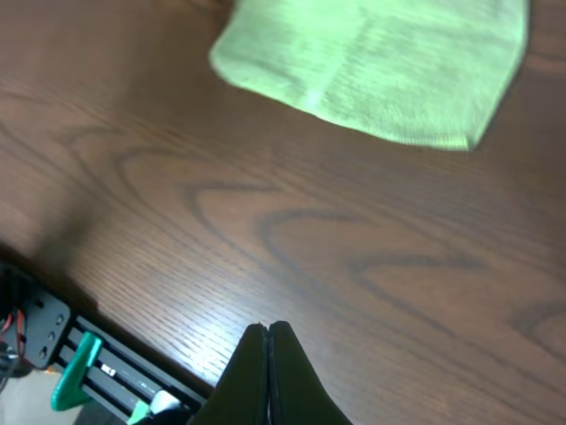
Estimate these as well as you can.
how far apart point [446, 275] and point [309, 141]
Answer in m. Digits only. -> 0.181
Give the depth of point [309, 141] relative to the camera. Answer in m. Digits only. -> 0.397
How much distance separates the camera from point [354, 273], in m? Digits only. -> 0.355
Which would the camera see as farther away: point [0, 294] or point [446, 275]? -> point [0, 294]
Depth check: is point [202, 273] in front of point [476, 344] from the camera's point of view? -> No.
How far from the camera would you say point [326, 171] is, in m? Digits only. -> 0.385
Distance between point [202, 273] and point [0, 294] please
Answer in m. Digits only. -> 0.219
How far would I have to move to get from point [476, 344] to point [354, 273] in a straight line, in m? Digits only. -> 0.112
